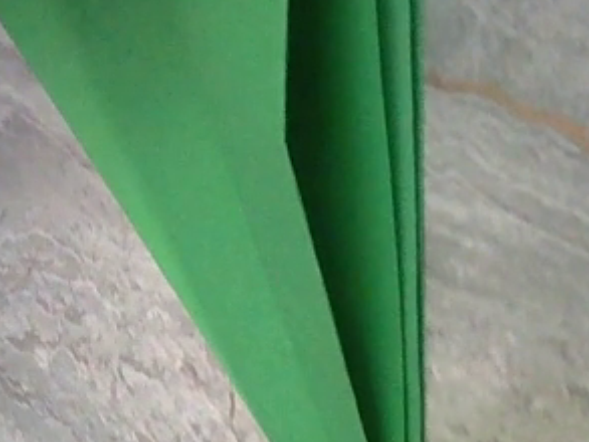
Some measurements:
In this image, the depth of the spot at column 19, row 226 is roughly 0.144 m.
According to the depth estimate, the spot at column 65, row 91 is 0.125 m from the camera.
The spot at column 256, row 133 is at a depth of 0.096 m.
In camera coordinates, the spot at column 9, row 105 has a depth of 0.139 m.
